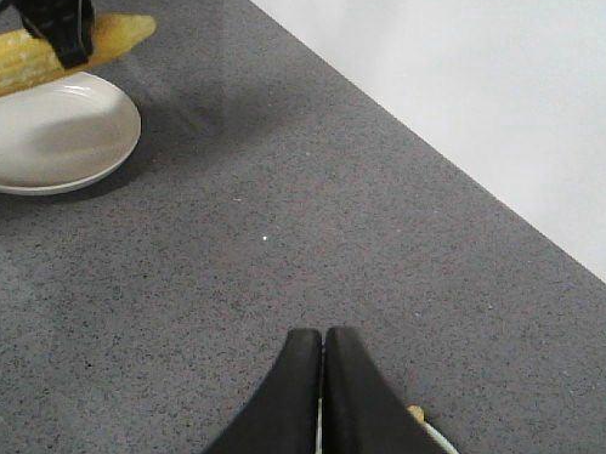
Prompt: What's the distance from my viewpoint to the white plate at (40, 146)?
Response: Roughly 636 millimetres from the viewpoint.

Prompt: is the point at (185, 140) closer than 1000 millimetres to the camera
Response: yes

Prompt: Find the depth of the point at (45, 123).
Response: That's 657 millimetres.

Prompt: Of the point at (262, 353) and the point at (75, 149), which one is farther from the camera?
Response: The point at (75, 149) is the more distant one.

